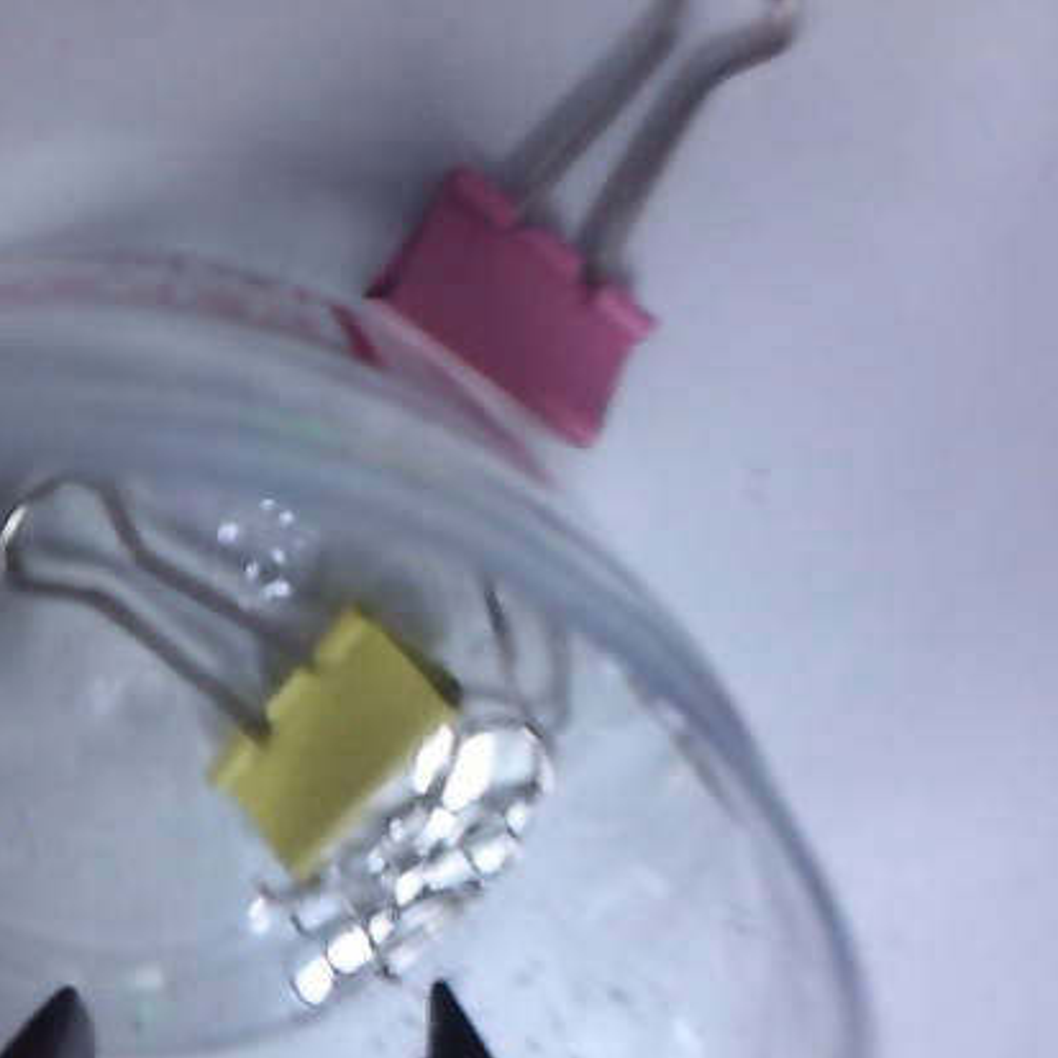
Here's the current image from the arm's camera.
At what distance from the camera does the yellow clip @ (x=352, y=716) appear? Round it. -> roughly 13 centimetres
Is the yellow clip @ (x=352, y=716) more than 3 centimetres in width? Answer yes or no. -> no
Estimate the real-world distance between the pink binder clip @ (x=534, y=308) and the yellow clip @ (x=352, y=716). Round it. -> roughly 5 centimetres
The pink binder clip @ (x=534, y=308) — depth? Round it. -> roughly 12 centimetres
